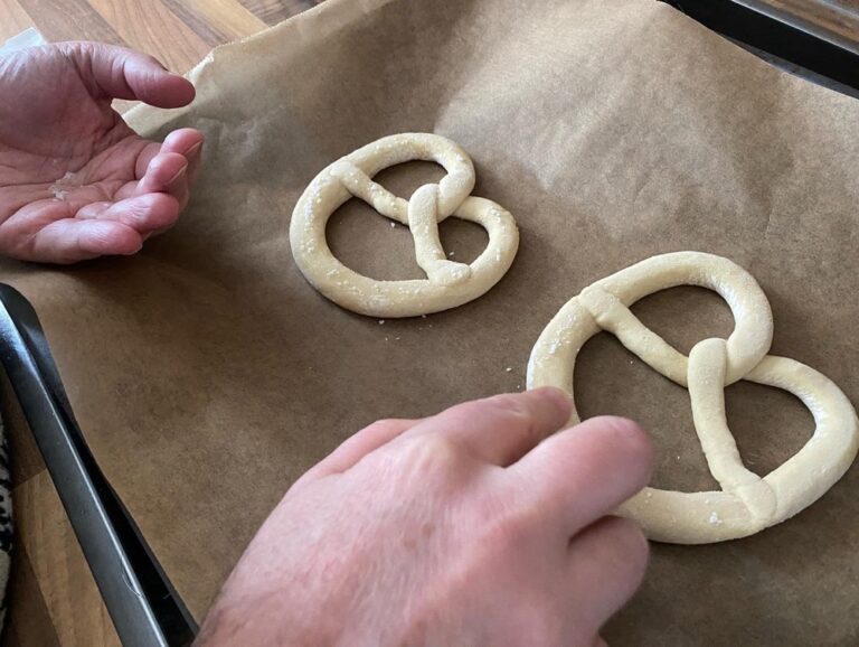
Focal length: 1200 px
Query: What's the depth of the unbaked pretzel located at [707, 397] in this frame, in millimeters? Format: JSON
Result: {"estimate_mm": 536}
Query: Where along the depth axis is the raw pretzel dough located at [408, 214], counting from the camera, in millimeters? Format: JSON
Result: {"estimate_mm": 617}
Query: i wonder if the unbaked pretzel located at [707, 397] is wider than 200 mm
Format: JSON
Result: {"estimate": false}
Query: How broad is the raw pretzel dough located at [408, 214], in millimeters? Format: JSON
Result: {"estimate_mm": 115}
